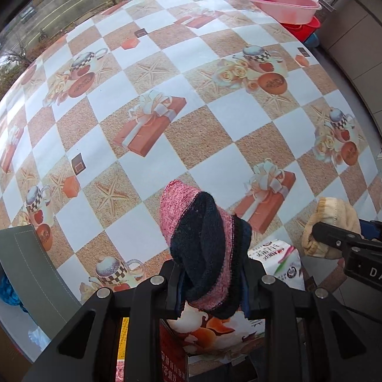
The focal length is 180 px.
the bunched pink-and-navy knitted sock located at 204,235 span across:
4 centimeters
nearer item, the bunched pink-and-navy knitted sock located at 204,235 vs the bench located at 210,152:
The bunched pink-and-navy knitted sock
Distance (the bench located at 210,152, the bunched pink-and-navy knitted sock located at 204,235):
15 centimeters
